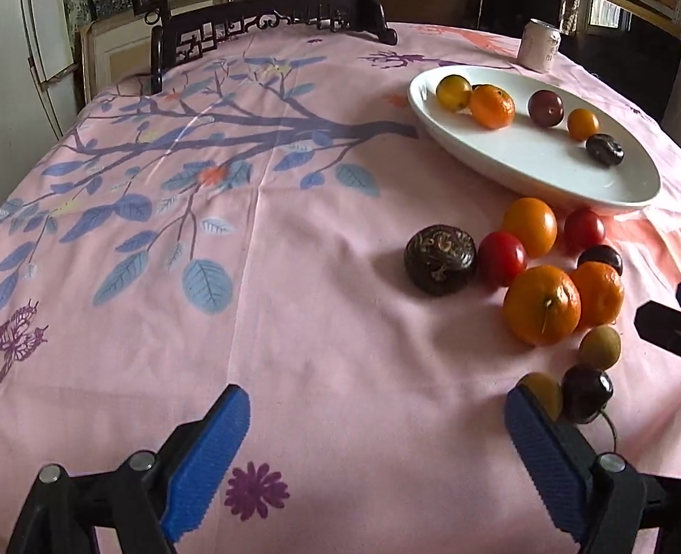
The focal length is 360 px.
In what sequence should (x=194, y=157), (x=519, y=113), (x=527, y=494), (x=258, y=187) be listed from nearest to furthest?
1. (x=527, y=494)
2. (x=258, y=187)
3. (x=194, y=157)
4. (x=519, y=113)

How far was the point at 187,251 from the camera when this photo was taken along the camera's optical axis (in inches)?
8.28

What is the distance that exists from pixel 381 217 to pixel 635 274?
19.2 cm

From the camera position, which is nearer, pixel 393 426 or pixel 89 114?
pixel 393 426

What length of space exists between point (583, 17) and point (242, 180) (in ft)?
9.66

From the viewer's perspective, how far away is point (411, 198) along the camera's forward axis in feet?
0.78

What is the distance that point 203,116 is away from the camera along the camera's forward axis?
13.20 inches

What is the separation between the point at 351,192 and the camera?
24.2 cm

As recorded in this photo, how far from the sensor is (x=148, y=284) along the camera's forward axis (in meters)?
0.19

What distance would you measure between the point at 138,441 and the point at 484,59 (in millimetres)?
631

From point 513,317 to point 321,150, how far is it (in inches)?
7.66

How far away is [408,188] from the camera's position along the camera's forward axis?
246mm

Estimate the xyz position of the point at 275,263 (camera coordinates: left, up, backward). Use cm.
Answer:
(3.7, 0.8, -20.3)

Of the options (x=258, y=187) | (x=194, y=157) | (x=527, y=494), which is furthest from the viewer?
(x=194, y=157)

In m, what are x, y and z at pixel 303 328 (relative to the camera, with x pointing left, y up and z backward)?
(0.018, -0.025, -0.176)

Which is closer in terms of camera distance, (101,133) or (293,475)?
(293,475)

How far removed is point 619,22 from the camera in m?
1.30

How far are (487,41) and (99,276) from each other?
74.9cm

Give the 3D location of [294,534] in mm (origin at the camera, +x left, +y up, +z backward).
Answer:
(20, -98, -113)

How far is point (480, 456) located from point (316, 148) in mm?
245

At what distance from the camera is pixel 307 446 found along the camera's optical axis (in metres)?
0.14

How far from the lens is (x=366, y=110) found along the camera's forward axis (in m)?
0.32
